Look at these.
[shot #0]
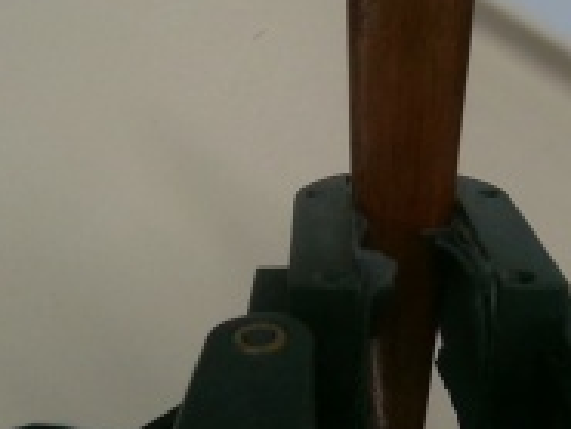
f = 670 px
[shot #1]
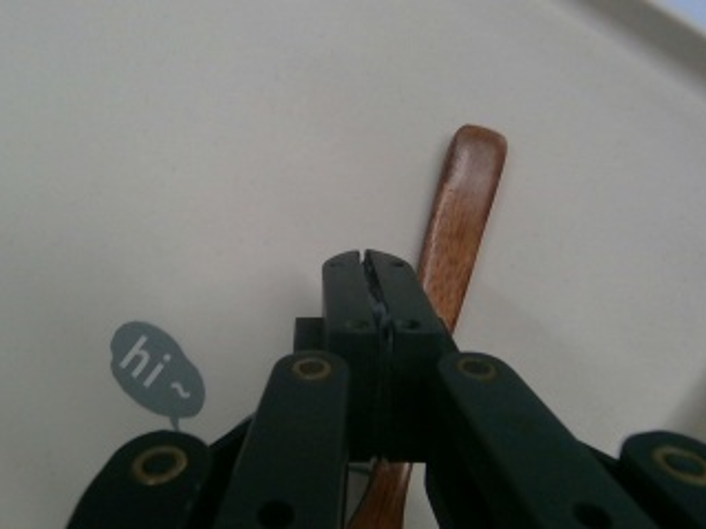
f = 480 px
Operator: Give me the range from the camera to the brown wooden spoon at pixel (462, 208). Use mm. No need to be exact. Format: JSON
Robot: {"estimate_mm": 140}
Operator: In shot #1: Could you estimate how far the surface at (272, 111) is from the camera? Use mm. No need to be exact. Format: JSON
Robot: {"estimate_mm": 152}
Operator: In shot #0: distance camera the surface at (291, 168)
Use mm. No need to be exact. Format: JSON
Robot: {"estimate_mm": 214}
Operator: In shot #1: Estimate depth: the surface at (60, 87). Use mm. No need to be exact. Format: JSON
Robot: {"estimate_mm": 154}
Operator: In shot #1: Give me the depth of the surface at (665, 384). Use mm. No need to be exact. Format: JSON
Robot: {"estimate_mm": 130}
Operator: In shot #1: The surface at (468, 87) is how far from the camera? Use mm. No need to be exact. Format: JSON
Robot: {"estimate_mm": 155}
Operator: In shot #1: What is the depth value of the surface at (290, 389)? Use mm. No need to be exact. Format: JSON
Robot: {"estimate_mm": 65}
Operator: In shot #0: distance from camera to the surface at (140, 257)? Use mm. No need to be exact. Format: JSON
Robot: {"estimate_mm": 219}
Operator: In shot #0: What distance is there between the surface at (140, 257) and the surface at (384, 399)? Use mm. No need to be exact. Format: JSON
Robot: {"estimate_mm": 137}
